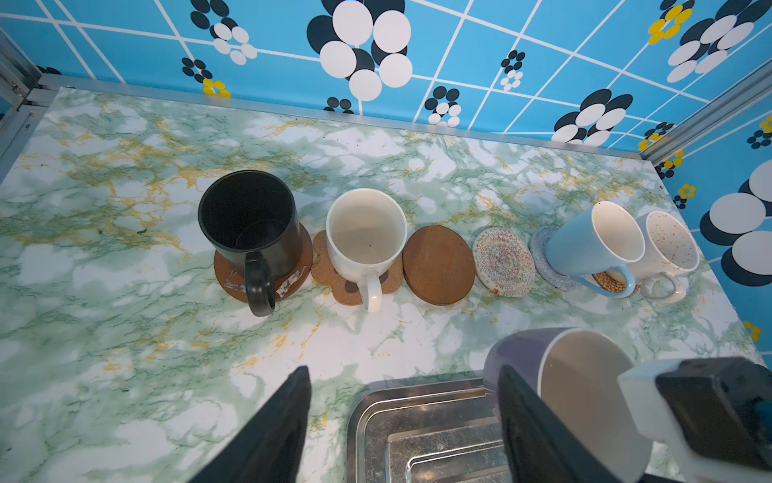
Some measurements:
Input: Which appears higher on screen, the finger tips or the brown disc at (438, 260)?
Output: the brown disc at (438, 260)
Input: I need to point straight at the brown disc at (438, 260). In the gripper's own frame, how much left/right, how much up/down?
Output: right: 5.7 centimeters, then down: 12.9 centimeters
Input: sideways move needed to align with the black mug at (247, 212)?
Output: left: 17.3 centimeters
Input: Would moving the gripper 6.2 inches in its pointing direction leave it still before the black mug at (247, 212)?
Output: yes
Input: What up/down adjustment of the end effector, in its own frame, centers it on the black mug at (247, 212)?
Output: down: 3.8 centimeters
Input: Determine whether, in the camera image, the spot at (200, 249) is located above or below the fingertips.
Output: above
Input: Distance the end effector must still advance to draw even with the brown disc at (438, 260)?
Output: 26.5 centimeters
